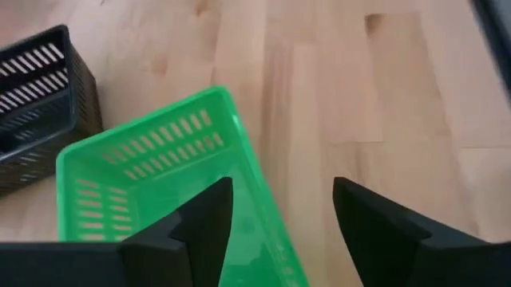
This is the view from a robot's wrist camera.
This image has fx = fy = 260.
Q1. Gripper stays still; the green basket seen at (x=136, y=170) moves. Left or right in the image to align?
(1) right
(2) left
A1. 1

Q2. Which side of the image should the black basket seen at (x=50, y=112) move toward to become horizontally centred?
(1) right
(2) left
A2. 1

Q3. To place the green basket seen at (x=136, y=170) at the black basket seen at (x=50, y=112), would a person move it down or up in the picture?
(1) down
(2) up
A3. 2

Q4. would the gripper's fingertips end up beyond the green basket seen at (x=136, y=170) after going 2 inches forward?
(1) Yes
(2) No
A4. 2

